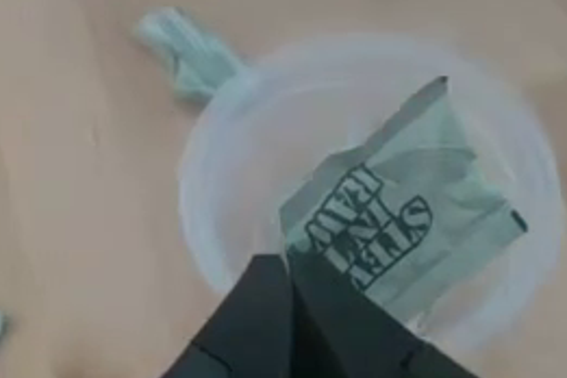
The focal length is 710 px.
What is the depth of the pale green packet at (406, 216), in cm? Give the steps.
True span: about 2.9 cm
Endpoints: (355, 148), (455, 282)
Apparent span = sqrt((455 - 355)^2 + (282 - 148)^2) = 167 px
Distance = focal length * true span / apparent span = 710 * 2.9 / 167 = 12.3 cm
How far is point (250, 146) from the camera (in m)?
0.234
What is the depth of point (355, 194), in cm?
12.1
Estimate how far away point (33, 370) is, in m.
0.239
